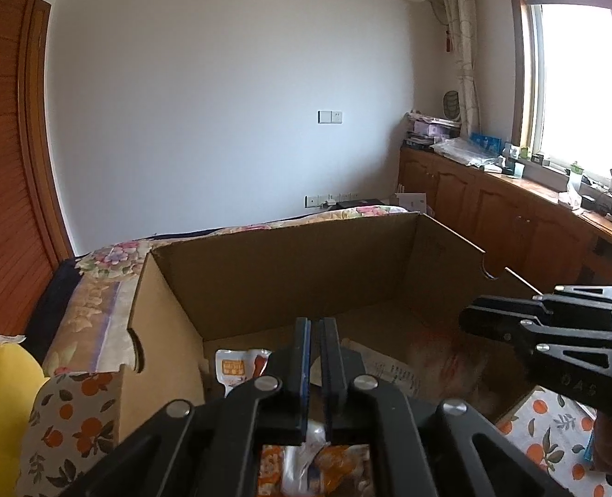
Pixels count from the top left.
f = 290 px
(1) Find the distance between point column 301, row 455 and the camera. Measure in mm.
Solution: around 170 mm
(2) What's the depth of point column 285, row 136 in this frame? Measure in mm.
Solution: around 1778 mm
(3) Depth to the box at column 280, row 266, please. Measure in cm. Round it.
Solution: around 29 cm
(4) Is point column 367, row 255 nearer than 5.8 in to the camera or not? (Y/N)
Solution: N
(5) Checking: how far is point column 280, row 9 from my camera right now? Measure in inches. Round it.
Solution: around 53 in
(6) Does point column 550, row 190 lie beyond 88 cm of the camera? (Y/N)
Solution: Y
